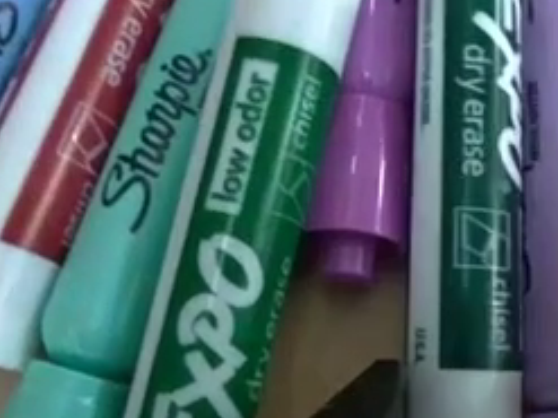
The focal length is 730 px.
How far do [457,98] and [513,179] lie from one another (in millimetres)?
15

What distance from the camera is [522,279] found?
10.2cm

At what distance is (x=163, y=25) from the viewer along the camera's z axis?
129 millimetres

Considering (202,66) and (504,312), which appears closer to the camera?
(504,312)

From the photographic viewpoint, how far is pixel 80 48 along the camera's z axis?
126 millimetres

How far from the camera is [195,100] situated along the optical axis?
121mm

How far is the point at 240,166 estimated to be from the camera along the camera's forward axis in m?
0.108

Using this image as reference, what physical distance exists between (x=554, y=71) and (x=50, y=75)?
0.078 m

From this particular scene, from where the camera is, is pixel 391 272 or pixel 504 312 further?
pixel 391 272

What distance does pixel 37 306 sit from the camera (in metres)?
0.117

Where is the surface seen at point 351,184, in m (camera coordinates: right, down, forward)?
(0.011, -0.004, 0.112)

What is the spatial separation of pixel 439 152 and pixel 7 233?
2.49 inches

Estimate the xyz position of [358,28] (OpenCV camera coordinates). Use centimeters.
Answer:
(1.3, -2.9, 12.3)

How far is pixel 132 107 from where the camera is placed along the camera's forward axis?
123 millimetres

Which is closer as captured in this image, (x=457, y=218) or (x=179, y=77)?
(x=457, y=218)

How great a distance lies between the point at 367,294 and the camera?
0.125 meters

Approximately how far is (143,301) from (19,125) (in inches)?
1.31

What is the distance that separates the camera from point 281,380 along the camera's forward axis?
4.85 inches

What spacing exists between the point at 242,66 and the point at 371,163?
2.3 centimetres

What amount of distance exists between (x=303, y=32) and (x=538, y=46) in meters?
0.038

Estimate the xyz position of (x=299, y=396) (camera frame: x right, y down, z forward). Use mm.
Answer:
(3, 31, 122)
